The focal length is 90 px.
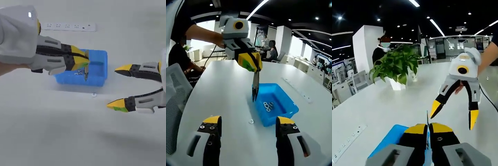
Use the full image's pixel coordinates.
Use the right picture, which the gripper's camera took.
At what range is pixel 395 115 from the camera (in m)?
0.390

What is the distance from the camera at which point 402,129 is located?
0.250 meters

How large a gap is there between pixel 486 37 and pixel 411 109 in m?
6.838

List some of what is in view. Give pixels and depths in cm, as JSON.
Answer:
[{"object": "potted plant", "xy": [397, 65], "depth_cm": 51.5}]

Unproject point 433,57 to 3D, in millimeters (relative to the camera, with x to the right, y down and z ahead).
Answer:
(1202, -1750, 5665)

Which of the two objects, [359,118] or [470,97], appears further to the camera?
[359,118]

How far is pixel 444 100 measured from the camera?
21.5 cm

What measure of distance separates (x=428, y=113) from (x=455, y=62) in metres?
0.256

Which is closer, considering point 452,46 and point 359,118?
point 359,118

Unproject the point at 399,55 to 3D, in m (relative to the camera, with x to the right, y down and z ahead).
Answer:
(-0.114, -0.192, 0.585)

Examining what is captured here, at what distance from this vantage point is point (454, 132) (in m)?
0.231

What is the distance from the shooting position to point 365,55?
261.9 centimetres

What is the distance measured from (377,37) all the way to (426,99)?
351.3 centimetres

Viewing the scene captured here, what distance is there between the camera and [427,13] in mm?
2741

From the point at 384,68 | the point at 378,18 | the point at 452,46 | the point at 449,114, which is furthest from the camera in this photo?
the point at 452,46

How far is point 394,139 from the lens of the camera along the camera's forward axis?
236 millimetres

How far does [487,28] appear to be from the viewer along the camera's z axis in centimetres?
332.4

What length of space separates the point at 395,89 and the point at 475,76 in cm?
59.7
